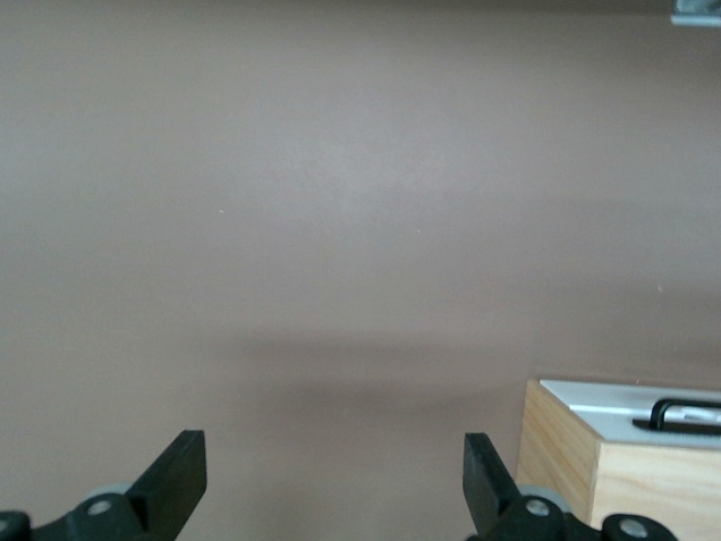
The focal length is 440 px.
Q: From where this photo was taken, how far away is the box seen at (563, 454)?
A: In this image, the depth of the box seen at (563, 454) is roughly 50.0 cm.
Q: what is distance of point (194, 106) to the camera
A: From the lens, point (194, 106) is about 60.2 cm away.
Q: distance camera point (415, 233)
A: The distance from the camera to point (415, 233) comes out to 61.5 cm.
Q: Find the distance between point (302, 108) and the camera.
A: The distance from the camera to point (302, 108) comes out to 60.1 cm.
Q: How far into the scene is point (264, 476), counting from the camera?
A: Point (264, 476) has a depth from the camera of 64.8 cm.
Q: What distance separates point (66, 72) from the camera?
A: The distance from the camera to point (66, 72) is 59.9 cm.
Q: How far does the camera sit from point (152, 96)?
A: The camera is separated from point (152, 96) by 60.1 cm.
